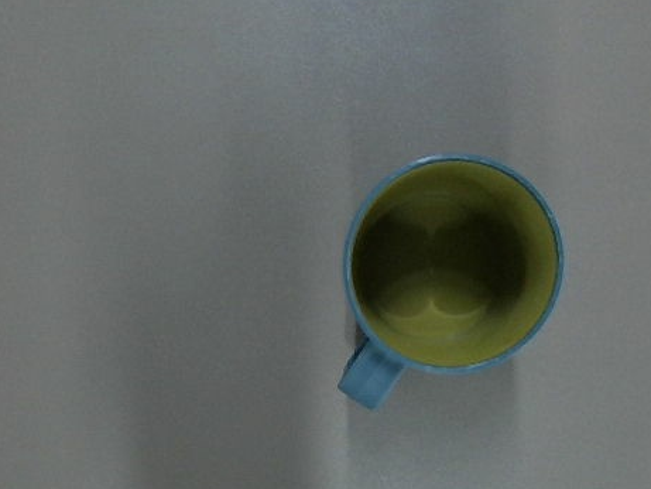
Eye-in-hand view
- Check whether the distance from the camera to point (109, 276) is below 29 in.
- yep
- Check: point (61, 298) nearer than 20 in to camera?
- yep
- What depth would a depth sensor at the camera report for point (367, 24)? (in inches) Answer in a sentence.
- That's 13.8 in.
- How far apart, point to point, are point (109, 276) and point (593, 158)? (in inches) Tell me briefly.
- About 10.3 in.
- Estimate, in the real 3D scene, the distance from point (367, 24) to point (287, 410). (in inches) Answer in a sentence.
- It's about 8.1 in.
- how far away is point (209, 129) from the camera in this shot
(in inches) Tell me briefly.
- Looks like 13.8 in.
